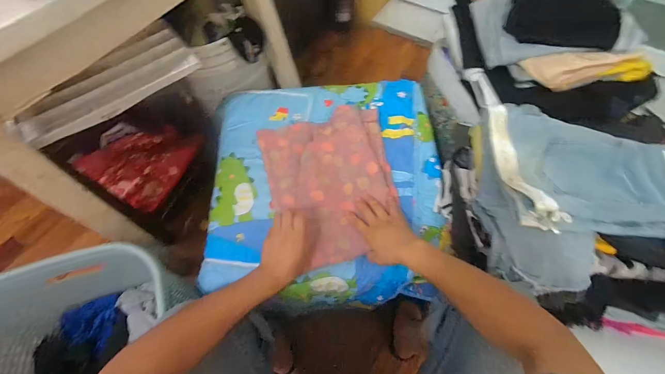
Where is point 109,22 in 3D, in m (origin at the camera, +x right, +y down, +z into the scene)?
(-0.376, -0.277, 0.495)

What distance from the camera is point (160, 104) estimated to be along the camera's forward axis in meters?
0.843

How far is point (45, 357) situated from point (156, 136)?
578 mm

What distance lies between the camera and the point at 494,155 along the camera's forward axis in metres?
0.540

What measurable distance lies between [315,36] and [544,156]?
104.0cm

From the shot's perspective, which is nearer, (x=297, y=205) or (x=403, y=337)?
(x=297, y=205)

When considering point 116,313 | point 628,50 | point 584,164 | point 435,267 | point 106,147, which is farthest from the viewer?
point 106,147

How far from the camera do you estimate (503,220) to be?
48.9 centimetres

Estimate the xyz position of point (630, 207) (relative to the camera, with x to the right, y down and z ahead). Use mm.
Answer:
(481, 34, 474)

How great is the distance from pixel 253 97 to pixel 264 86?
16.8cm

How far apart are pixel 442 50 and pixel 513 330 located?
812mm

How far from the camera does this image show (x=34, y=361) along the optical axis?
2.100 feet

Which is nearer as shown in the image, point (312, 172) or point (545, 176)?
point (545, 176)

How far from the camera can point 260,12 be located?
72.8 centimetres

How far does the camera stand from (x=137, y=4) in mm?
521

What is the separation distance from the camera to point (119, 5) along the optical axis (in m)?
0.489

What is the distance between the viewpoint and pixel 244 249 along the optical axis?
0.594m

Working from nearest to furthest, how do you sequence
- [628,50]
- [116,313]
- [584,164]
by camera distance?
[584,164], [628,50], [116,313]

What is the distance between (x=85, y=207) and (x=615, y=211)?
0.929 meters

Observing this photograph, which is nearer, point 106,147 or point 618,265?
point 618,265

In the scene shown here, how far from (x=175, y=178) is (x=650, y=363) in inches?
52.14

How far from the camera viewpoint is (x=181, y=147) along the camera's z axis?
87.8 cm

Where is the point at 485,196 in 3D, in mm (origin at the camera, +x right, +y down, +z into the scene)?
(285, 17, 547)
